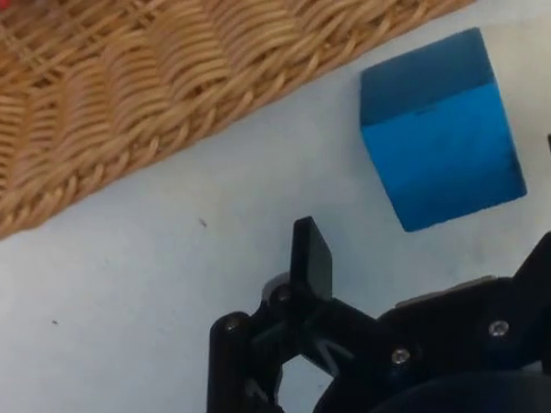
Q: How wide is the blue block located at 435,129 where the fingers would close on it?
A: about 4.7 centimeters
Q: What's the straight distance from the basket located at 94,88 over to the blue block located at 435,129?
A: about 12.4 centimeters
